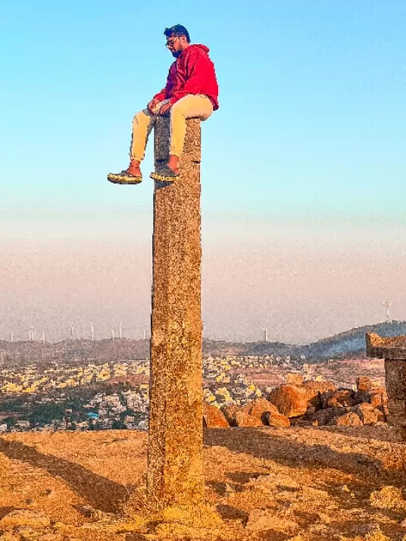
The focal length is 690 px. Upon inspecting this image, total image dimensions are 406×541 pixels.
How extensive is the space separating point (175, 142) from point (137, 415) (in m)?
11.2

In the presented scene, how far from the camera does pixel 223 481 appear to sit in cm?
794

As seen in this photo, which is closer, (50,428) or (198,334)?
(198,334)

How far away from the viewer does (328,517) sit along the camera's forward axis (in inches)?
253

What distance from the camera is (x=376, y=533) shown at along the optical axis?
18.9 feet

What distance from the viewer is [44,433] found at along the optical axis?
11.2 m

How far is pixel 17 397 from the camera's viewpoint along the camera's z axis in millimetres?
21609

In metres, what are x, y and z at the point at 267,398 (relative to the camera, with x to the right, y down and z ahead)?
(1.32, 2.57, 14.28)

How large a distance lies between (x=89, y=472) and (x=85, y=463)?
50 cm

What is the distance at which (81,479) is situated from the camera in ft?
26.5

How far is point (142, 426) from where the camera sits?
44.6ft

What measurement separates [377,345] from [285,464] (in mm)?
1923

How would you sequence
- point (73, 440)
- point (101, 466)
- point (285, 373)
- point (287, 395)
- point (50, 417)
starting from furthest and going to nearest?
point (285, 373), point (50, 417), point (287, 395), point (73, 440), point (101, 466)

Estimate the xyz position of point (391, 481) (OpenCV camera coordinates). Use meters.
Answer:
(2.09, 2.31, 7.85)

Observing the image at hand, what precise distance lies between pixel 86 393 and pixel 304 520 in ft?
52.6

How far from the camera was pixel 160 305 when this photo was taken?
6.51m

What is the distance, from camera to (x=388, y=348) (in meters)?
8.17

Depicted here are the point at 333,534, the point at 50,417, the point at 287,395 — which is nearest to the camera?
the point at 333,534

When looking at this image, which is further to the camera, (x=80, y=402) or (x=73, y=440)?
(x=80, y=402)

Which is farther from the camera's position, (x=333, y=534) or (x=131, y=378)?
(x=131, y=378)

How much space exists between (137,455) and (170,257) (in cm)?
397

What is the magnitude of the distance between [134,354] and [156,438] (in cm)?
3987

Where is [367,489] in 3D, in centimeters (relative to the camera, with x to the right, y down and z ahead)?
(175, 230, 756)
